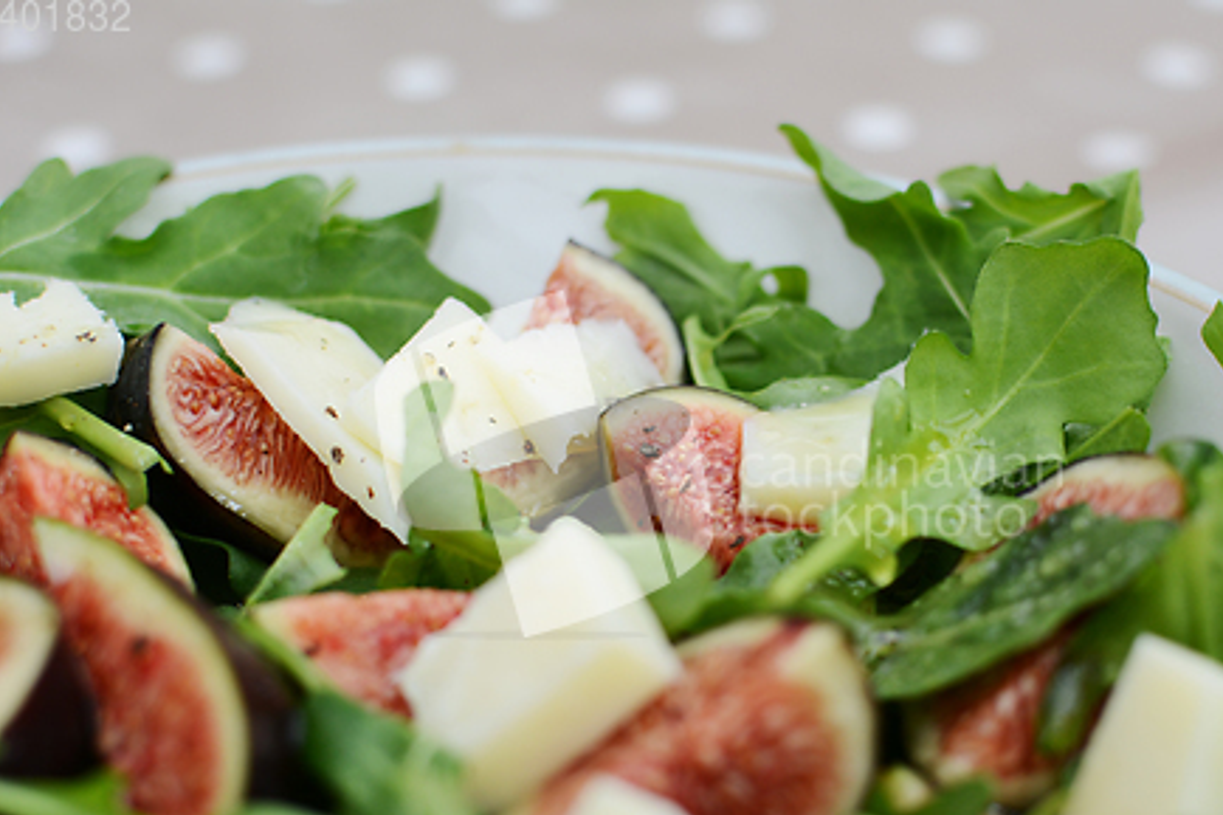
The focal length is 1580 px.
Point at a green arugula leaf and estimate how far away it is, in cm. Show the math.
Position in the image: (996, 404)
Opposite edges: (790, 602), (1142, 258)
Apparent size = √((1142 − 790)² + (602 − 258)²) = 492 px
True size ≈ 6.5 cm
Distance from the camera = focal length × true size / apparent size = 1580 × 6.5 / 492 = 20.9 cm
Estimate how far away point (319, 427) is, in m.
0.215
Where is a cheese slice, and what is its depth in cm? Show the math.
Position in the image: (539, 664)
Opposite edges: (455, 754), (629, 571)
Apparent size = √((629 − 455)² + (754 − 571)²) = 253 px
True size ≈ 2.5 cm
Distance from the camera = focal length × true size / apparent size = 1580 × 2.5 / 253 = 15.6 cm
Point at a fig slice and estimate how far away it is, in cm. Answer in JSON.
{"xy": [734, 754], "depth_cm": 15.7}
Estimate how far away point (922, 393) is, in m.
0.209
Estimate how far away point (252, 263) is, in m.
0.247
